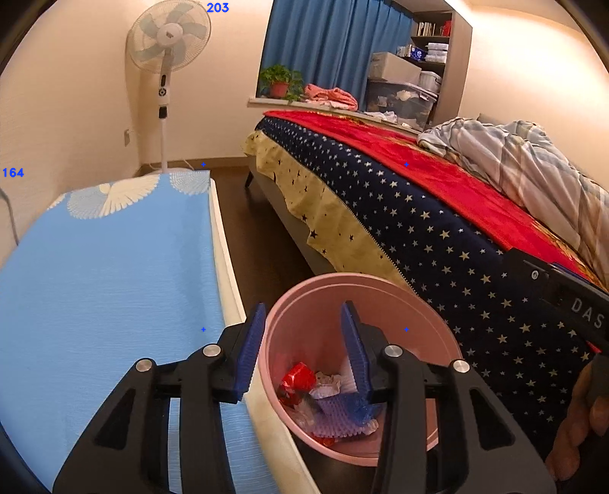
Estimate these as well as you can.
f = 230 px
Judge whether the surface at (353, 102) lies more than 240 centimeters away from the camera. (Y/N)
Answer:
N
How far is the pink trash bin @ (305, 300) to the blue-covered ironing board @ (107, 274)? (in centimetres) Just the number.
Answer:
27.5
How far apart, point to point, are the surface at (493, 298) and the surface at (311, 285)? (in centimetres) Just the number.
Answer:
23.1
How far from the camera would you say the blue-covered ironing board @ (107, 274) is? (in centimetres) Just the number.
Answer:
23.0
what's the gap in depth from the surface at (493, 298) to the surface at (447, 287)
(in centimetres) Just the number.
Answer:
6.1
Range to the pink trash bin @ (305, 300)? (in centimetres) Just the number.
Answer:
29.4
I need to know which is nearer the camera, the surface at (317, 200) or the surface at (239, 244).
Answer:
surface at (317, 200)
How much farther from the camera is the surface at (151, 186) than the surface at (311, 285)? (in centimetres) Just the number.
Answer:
13.7
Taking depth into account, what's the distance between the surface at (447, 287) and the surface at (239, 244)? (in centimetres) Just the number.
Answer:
79.8
